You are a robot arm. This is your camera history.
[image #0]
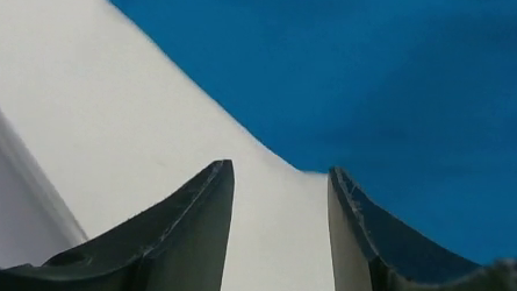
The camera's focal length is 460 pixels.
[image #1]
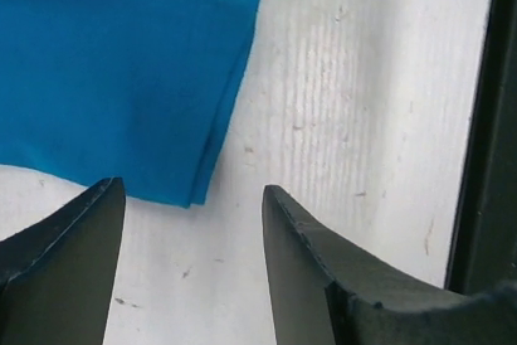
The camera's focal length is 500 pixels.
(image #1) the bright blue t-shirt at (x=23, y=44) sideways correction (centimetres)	left: 6.7
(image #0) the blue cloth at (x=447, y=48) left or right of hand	right
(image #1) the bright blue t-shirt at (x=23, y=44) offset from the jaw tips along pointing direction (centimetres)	6.6
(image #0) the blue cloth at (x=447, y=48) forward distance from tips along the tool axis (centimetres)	15.5
